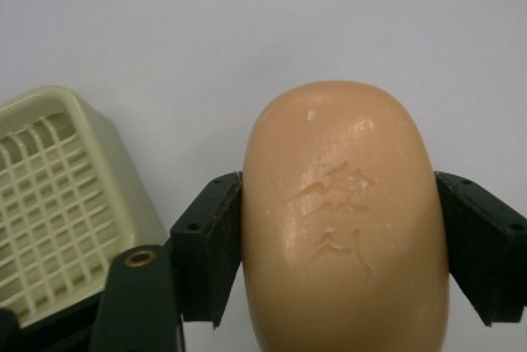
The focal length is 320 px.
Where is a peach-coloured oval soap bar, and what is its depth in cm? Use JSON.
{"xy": [346, 272], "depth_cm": 7.3}
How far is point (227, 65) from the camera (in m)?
0.212
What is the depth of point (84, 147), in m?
0.160
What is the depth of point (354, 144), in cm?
8.1
